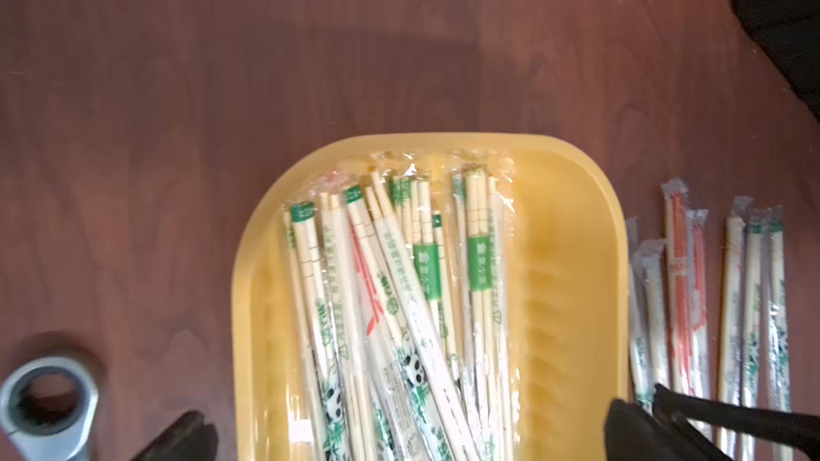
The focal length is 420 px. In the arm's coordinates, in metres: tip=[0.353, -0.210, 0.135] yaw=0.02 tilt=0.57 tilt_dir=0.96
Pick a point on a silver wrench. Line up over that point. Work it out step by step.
Silver wrench: at (47, 437)
Going straight down, the gripper lands at: (336, 286)
Error right in the image ≈ -0.113 m
Error up in the image ≈ -0.045 m
Image right, in the arm's axes = (cos(yaw), sin(yaw)) = (cos(0.02), sin(0.02)) = (1.000, 0.020)
Image up, in the arm's axes = (-sin(yaw), cos(yaw)) = (-0.020, 1.000)
Move = error right · image right + error up · image up = -0.113 · (1.000, 0.020) + (-0.045) · (-0.020, 1.000) = (-0.112, -0.047) m
Target = tip + move = (0.353, -0.210) + (-0.112, -0.047) = (0.241, -0.257) m
Distance to move = √((-0.112)² + (-0.047)²) = 0.121 m
Already lined up (within 0.02 m)? 0.121 ≥ 0.02, so no
